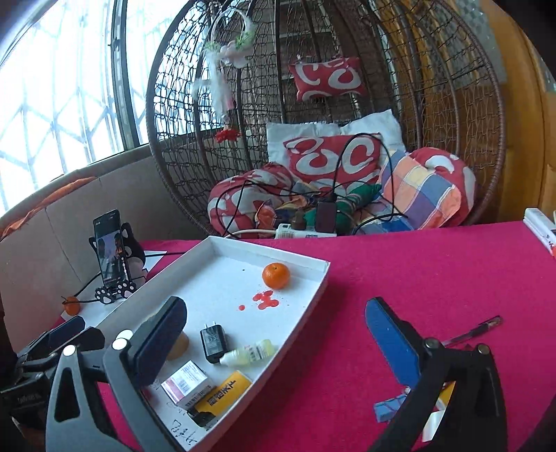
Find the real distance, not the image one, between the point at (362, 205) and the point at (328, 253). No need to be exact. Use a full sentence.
The distance from the point at (362, 205) to the point at (328, 253) is 29 cm.
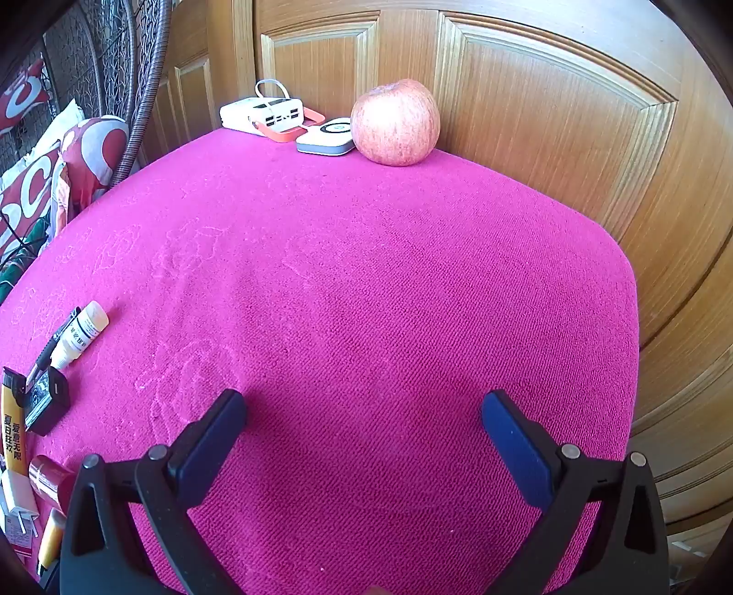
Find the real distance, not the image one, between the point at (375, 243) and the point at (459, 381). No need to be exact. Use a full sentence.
The distance from the point at (375, 243) to the point at (459, 381) is 10 cm.
